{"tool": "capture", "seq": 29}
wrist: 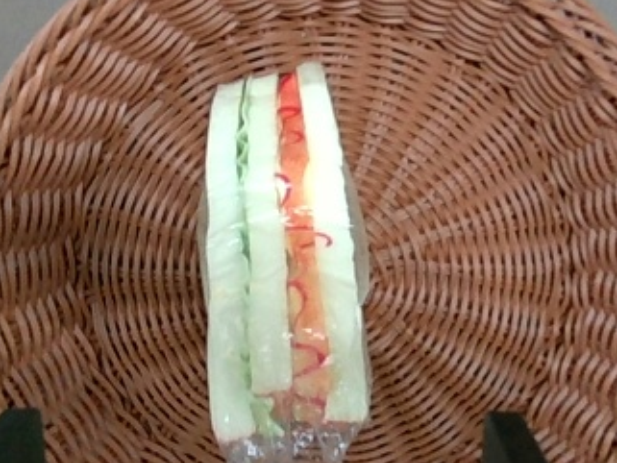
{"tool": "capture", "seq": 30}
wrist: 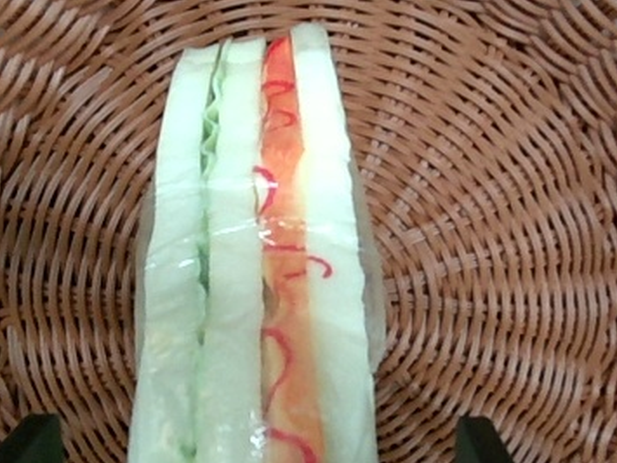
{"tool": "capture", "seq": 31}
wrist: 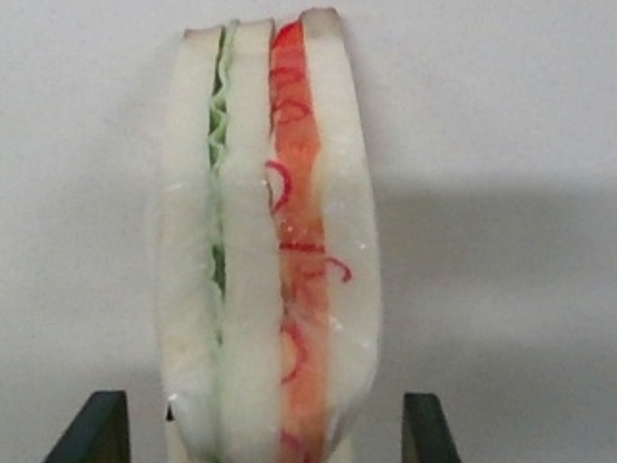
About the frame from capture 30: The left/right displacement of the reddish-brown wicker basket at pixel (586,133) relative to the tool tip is 0.108 m right.
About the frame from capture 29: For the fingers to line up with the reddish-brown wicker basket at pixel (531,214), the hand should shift 0.104 m right.
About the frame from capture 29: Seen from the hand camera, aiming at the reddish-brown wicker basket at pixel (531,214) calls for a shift up.
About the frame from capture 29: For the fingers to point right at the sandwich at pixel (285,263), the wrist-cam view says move up.
